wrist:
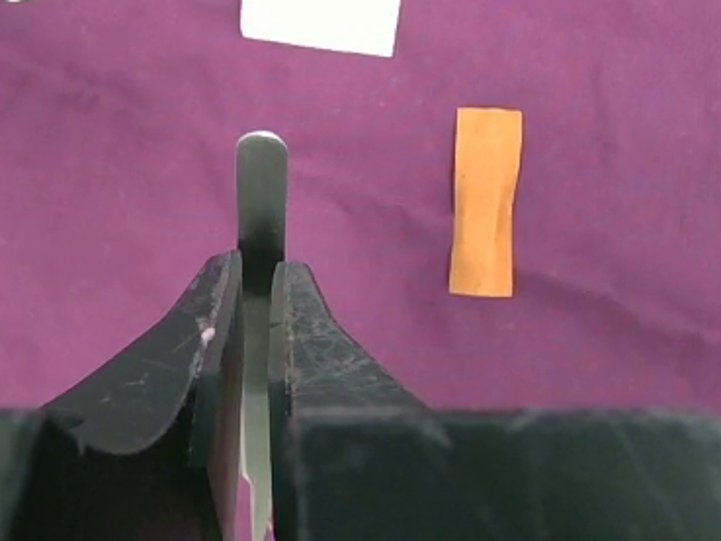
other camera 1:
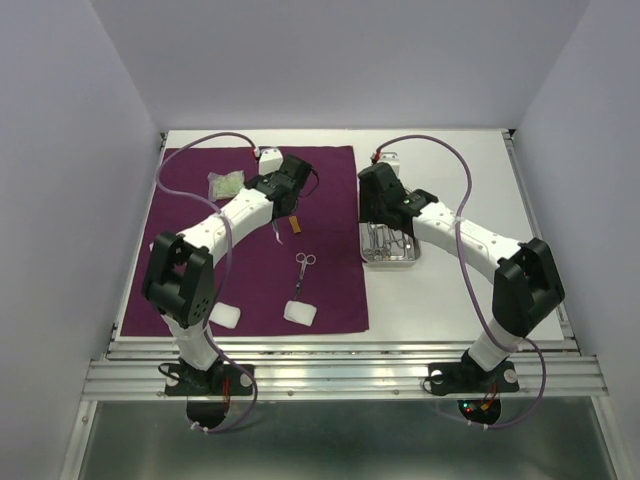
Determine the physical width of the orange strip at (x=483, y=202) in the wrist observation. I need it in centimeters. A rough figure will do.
2 cm
